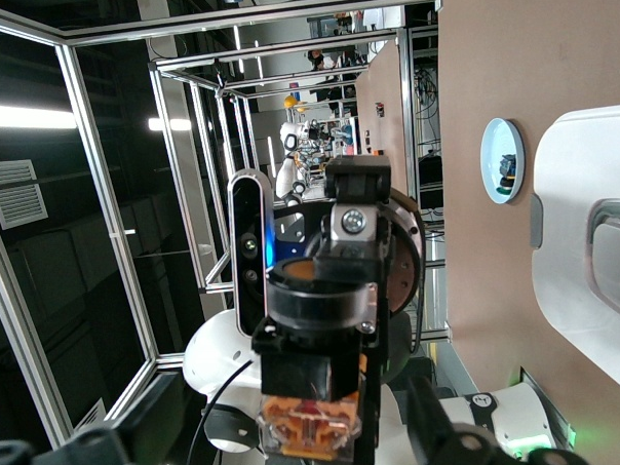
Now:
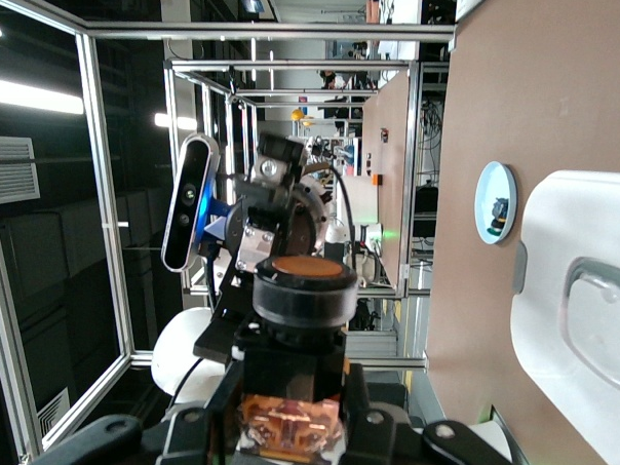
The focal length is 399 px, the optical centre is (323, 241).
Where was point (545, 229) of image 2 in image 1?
[559, 176]
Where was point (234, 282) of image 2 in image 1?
moved
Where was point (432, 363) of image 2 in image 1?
[455, 333]
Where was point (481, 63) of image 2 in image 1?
[471, 17]
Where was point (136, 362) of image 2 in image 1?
[162, 366]
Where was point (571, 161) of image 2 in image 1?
[578, 105]
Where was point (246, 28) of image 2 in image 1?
[227, 15]
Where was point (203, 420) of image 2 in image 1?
on the gripper
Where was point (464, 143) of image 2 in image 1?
[462, 104]
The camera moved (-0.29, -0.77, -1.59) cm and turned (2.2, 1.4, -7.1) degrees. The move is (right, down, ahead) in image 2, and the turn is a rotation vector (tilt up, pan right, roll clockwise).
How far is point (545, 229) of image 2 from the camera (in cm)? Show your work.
In image 1: (559, 176)
Lens distortion: small
Without the rotation = (559, 176) rotated by (-2.2, -1.4, 7.1) degrees = (550, 221)
Parallax in y = 221 − 229 = -8 px, too small to triangulate
Estimated depth ≈ 42.7 cm
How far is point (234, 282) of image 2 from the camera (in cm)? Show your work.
In image 1: it moved, so can't triangulate
Estimated depth ≈ 31.4 cm
